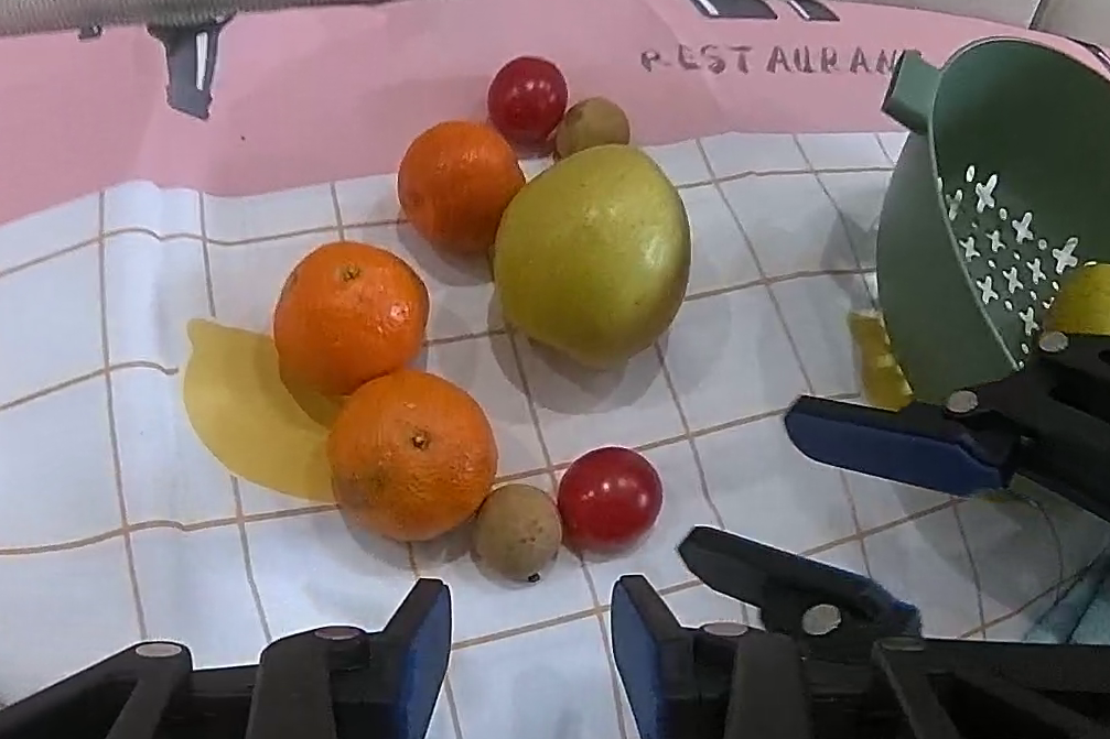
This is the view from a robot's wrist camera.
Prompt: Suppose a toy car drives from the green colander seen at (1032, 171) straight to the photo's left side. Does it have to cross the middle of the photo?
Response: yes

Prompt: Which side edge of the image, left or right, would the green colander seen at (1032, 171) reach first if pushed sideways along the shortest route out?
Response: right

